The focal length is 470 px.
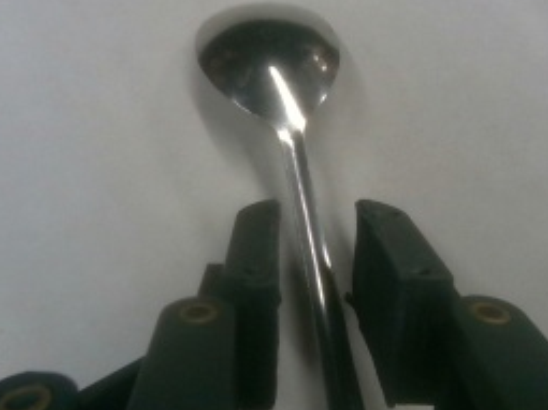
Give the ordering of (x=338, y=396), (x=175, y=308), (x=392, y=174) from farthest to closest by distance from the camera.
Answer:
1. (x=392, y=174)
2. (x=338, y=396)
3. (x=175, y=308)

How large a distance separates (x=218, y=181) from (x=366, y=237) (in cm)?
4.9

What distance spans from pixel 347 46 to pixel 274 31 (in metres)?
0.04

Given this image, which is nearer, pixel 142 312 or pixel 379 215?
pixel 379 215

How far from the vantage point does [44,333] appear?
0.11m

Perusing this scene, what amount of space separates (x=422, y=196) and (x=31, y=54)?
11.6 centimetres

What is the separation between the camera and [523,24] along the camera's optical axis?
135 millimetres

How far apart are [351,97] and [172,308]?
83 millimetres

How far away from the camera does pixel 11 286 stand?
115 millimetres

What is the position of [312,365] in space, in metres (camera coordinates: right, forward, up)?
(0.009, 0.107, -0.037)

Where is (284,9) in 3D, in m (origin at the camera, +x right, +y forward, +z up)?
(0.003, 0.134, 0.056)

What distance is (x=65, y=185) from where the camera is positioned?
122 millimetres

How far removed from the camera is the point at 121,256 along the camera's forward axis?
11.7cm

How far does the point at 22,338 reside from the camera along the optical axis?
4.38 inches

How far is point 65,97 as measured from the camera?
130 mm

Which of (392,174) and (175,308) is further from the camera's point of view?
(392,174)

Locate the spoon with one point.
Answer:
[274,63]

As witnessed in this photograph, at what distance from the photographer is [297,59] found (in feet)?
0.33
